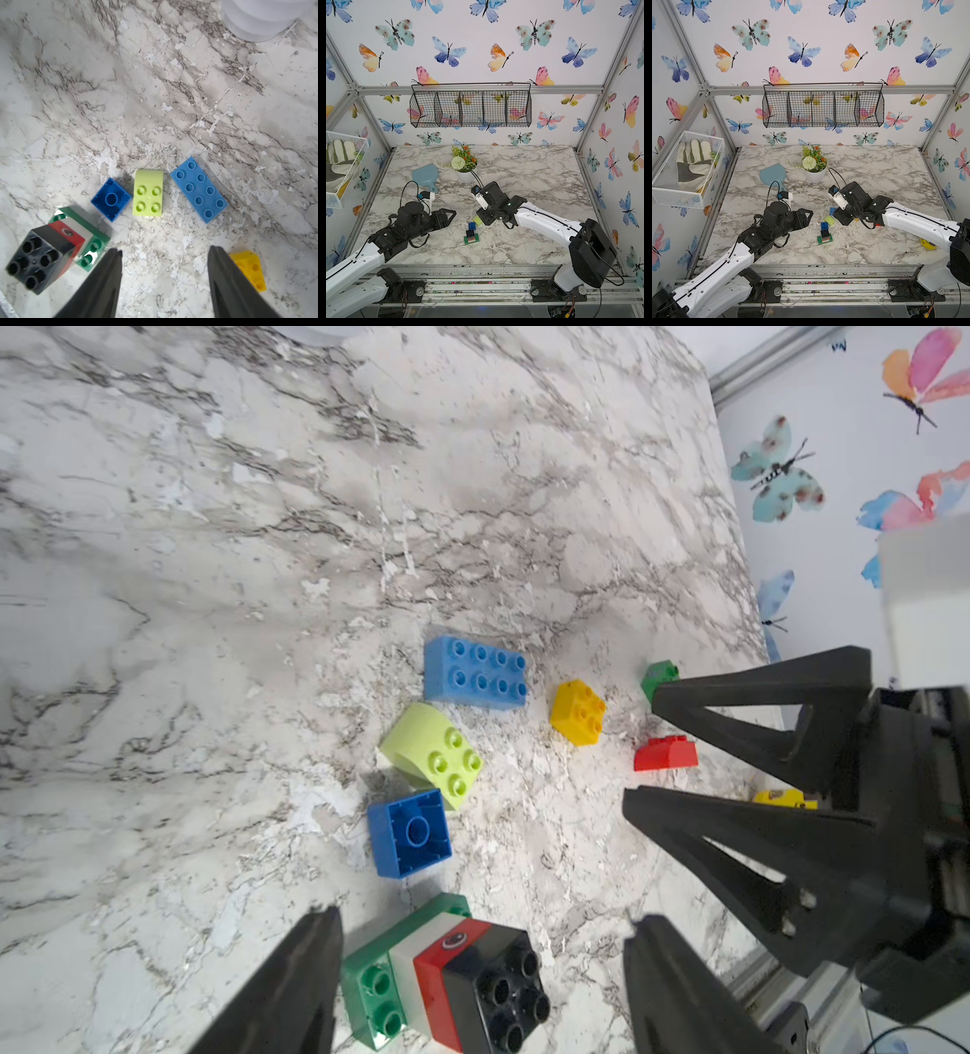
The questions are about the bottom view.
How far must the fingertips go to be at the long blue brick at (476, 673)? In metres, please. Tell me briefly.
Something like 0.198 m.
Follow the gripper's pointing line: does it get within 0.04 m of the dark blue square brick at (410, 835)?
No
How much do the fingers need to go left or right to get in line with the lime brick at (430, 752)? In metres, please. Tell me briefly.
I'd say 0.025 m left.
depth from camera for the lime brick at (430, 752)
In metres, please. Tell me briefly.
0.259 m or so.
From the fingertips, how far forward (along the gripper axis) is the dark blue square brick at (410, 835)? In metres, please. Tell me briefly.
Estimated 0.119 m.
